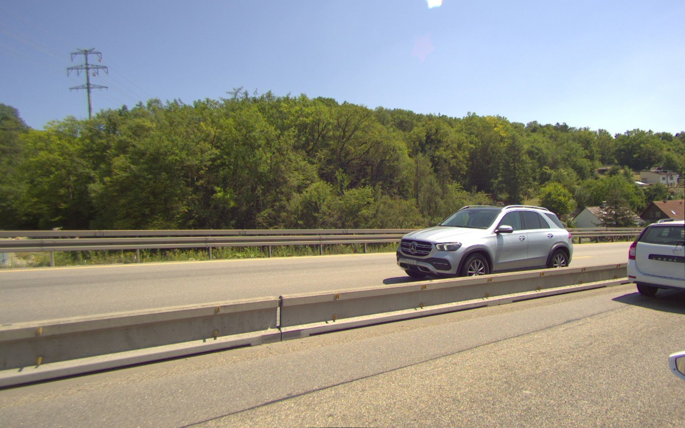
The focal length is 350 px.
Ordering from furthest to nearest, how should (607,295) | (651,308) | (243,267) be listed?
(243,267), (607,295), (651,308)

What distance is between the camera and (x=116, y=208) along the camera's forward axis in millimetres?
53116

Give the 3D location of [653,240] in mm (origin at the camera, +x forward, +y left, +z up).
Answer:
(6083, -5339, -401)

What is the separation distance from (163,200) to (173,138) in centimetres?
1028

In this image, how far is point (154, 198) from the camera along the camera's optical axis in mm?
53296

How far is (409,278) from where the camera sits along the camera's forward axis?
8202 mm

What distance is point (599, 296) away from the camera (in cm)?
666

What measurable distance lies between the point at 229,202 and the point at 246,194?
551cm

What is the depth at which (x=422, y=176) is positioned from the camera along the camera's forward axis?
69.2 metres

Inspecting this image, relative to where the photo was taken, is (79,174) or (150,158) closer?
(150,158)

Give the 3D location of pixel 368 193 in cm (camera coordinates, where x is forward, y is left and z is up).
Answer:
(5557, -366, 346)

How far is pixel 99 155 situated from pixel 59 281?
79756 mm

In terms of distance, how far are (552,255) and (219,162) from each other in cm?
6077

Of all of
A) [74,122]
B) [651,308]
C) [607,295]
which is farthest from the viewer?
[74,122]

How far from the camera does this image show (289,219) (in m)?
52.7

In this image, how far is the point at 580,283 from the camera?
7.52m

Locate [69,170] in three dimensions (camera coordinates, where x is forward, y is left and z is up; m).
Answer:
(64.03, 50.32, 8.05)

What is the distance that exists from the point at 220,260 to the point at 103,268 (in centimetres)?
281

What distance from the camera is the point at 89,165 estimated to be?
216 feet

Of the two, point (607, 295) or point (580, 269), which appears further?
point (580, 269)

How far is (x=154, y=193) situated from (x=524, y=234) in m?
56.3

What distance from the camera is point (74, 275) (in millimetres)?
7617
